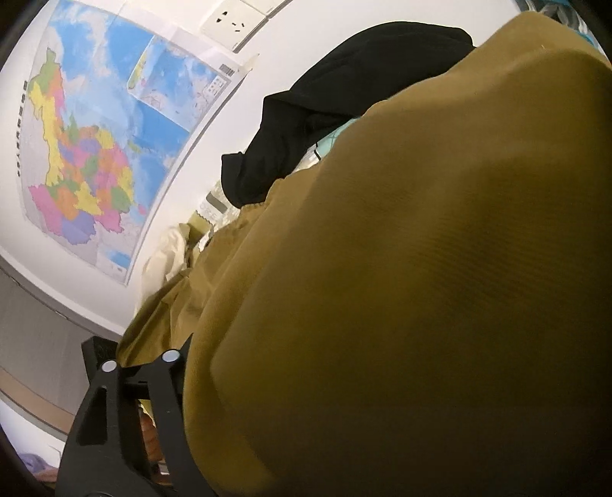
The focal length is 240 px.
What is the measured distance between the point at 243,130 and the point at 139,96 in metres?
0.232

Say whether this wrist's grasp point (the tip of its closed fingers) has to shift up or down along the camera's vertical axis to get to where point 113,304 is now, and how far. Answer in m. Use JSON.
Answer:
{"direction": "down", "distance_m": 0.223}

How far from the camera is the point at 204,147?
1.322ft

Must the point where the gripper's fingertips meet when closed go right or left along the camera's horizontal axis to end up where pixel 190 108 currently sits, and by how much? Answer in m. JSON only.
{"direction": "left", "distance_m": 0.218}

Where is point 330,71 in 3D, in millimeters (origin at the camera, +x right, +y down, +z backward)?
(25, -209, -218)

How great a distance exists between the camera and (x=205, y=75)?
0.959 feet

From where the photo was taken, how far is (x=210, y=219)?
48.0 cm

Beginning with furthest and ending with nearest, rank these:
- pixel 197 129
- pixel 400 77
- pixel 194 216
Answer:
pixel 194 216
pixel 197 129
pixel 400 77

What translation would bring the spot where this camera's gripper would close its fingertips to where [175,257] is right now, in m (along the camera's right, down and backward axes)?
(-0.281, -0.022, -0.312)

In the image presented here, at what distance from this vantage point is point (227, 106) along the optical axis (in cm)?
34.7

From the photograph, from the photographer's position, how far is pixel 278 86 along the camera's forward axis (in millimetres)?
329

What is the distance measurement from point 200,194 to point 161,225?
167mm

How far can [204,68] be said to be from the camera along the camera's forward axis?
28.1 centimetres

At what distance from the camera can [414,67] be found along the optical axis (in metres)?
0.149

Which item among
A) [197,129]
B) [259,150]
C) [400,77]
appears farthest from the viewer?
[197,129]

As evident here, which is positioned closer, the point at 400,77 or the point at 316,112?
the point at 400,77

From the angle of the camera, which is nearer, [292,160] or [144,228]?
[292,160]

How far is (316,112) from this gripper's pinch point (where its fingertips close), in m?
0.218

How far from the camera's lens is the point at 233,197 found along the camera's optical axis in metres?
0.314

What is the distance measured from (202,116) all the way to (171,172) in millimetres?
151

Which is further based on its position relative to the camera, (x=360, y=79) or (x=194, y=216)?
(x=194, y=216)

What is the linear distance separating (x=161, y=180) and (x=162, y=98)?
0.195 meters

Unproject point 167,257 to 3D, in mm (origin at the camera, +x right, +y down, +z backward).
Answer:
(-289, 15, -422)

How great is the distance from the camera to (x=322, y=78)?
0.221 metres

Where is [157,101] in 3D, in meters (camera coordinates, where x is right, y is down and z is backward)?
(-0.283, -0.277, -0.307)

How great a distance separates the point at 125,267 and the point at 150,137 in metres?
0.522
